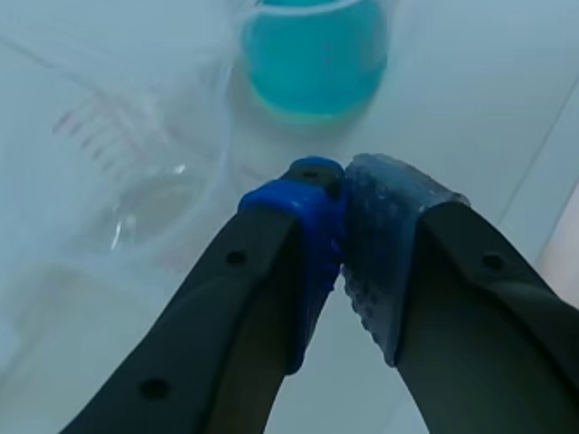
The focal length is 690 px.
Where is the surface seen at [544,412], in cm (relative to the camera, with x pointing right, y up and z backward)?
(2.7, -2.1, -7.5)

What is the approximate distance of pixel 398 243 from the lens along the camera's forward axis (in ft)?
0.363

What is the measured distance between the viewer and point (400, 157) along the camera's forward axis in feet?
1.127

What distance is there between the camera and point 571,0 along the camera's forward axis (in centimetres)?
37.3

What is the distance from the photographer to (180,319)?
0.269 ft

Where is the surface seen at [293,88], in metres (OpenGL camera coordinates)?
(0.002, 0.066, -0.347)

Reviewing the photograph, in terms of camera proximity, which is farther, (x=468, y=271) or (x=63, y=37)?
(x=63, y=37)

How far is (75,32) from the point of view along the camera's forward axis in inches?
16.39

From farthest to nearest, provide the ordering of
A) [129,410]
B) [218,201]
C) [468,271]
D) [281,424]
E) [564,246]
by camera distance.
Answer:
[564,246] > [218,201] > [281,424] > [468,271] > [129,410]

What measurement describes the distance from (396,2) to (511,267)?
1.064 ft

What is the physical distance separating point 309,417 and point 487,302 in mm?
223

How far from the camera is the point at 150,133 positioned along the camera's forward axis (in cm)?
37.2

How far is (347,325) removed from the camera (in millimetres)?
310

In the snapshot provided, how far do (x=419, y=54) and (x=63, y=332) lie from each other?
23.2 centimetres

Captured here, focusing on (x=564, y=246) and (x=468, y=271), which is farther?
(x=564, y=246)

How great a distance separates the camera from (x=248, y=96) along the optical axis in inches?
14.71

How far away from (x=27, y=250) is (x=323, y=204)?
0.270 meters

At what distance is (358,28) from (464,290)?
252 mm

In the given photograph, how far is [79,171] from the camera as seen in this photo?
367 mm

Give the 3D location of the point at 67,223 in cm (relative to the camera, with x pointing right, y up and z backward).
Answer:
(-11.4, -0.3, -35.2)

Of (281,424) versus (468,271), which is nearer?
(468,271)

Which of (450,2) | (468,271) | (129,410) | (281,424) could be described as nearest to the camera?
(129,410)

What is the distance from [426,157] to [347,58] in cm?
6.3
